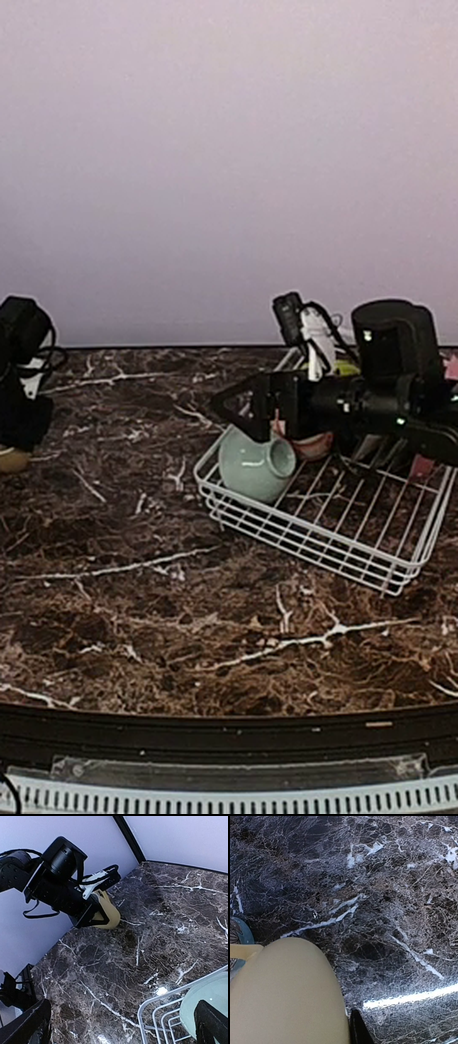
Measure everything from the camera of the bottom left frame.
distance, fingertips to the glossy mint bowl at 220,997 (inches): 6
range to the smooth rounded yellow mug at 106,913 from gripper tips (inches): 13
